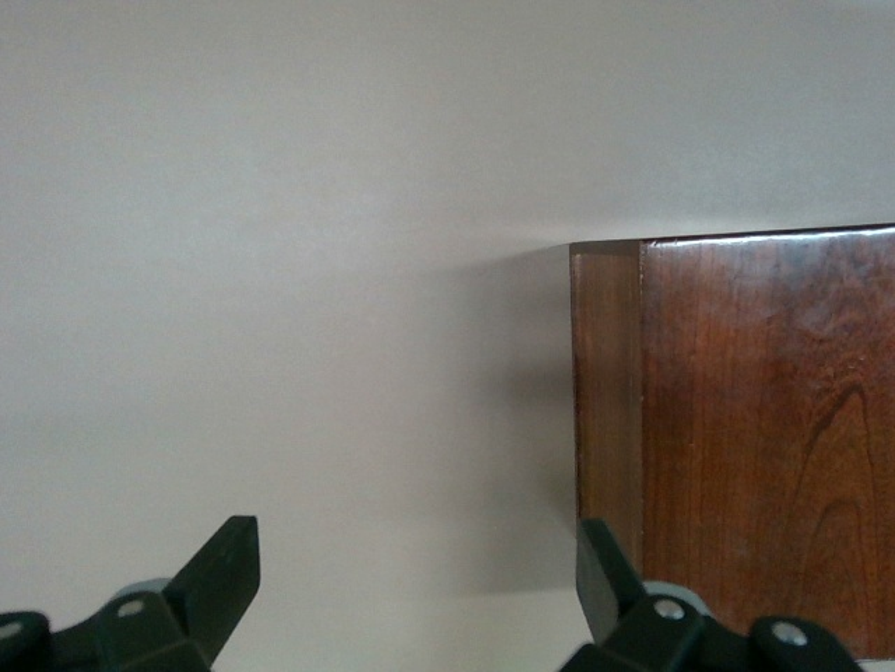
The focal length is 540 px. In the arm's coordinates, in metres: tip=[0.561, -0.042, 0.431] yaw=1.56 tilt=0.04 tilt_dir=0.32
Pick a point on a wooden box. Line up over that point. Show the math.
Wooden box: at (755, 434)
Where the gripper would land: (437, 348)
Offset right in the picture: about 0.236 m
Offset up in the picture: about -0.039 m
Picture right, in the arm's axes = (cos(yaw), sin(yaw)) = (cos(1.56), sin(1.56)) = (0.011, 1.000)
Picture up, in the arm's axes = (-sin(yaw), cos(yaw)) = (-1.000, 0.011)
Move = offset right * picture right + offset up * picture up = 0.236 * (0.011, 1.000) + (-0.039) * (-1.000, 0.011) = (0.042, 0.236) m
Target = tip + move = (0.561, -0.042) + (0.042, 0.236) = (0.603, 0.194) m
Length of the move = sqrt(0.042^2 + 0.236^2) = 0.240 m
Lined up before the move (within 0.02 m)? 0.240 >= 0.02, so no
